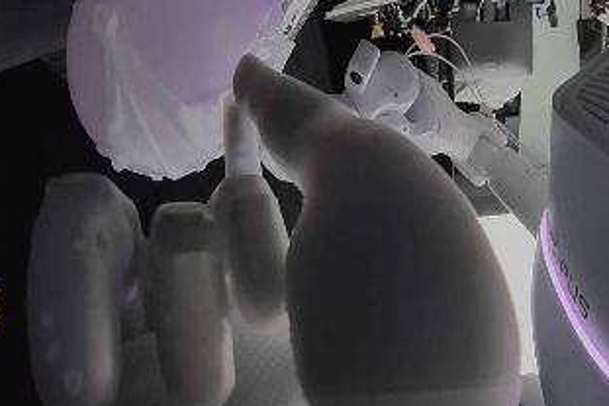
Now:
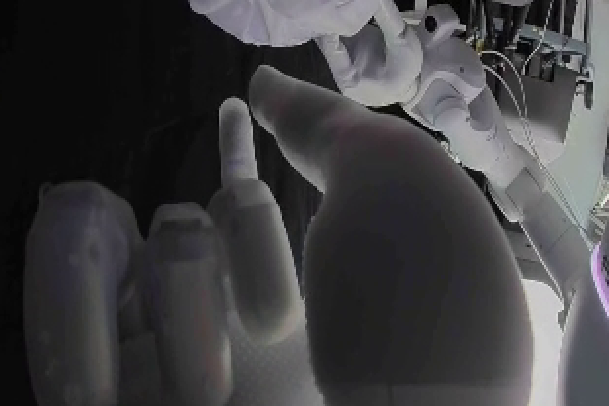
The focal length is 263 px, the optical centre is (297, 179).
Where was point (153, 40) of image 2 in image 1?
hidden
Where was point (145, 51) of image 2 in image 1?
hidden
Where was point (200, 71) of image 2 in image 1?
hidden
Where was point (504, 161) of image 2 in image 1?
[458, 139]
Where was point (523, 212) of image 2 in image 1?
[488, 174]
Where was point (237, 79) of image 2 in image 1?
hidden
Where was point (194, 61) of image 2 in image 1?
hidden
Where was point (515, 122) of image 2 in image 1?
[481, 71]
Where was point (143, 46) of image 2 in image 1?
hidden
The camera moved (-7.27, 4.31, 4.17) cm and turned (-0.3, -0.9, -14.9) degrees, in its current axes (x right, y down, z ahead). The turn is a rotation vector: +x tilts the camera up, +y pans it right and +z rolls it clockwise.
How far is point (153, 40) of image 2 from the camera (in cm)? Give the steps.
Same point in image 1: hidden, so can't triangulate
Depth ~ 59.2 cm
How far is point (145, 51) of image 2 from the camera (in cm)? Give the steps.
Same point in image 1: hidden, so can't triangulate
Depth ~ 58.1 cm
